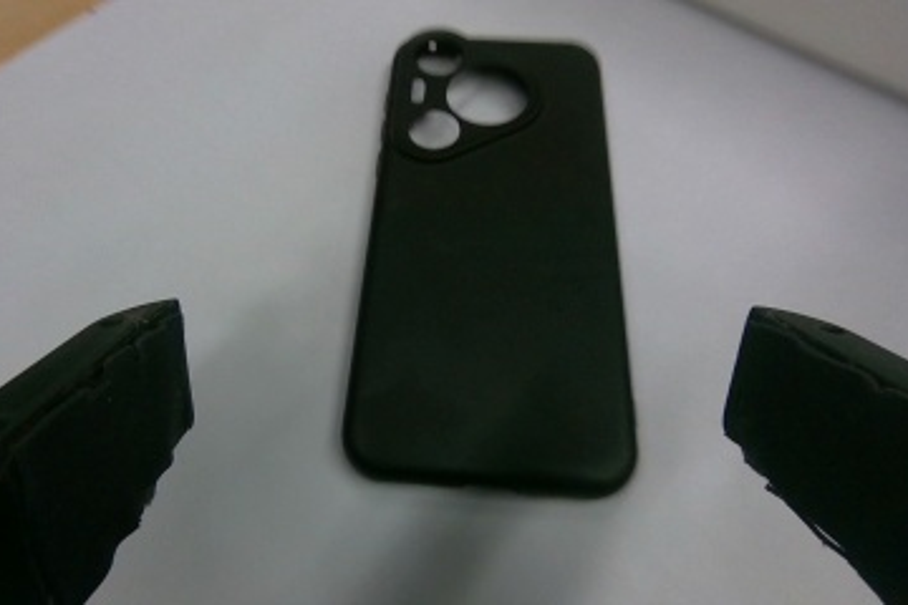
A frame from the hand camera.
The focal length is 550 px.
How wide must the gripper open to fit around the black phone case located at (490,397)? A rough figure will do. 3 inches
